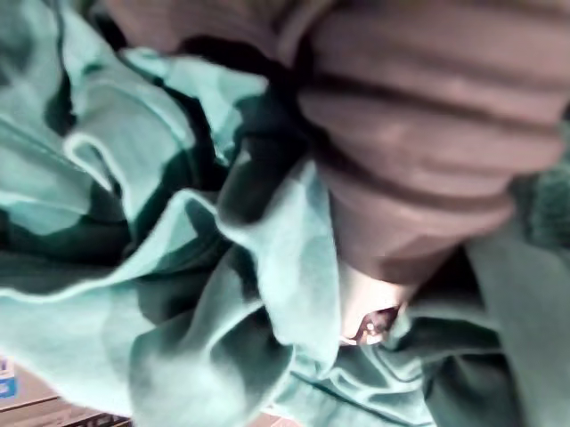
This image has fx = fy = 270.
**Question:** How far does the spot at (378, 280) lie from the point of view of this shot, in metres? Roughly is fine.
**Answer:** 0.07 metres

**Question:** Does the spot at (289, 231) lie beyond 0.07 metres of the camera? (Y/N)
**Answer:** N

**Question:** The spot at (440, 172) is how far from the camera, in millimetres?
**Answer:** 44 millimetres

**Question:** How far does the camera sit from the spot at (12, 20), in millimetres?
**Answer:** 63 millimetres

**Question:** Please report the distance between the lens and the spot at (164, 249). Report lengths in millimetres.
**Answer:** 67 millimetres

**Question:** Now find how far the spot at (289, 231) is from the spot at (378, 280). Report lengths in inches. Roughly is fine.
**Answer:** 1 inch

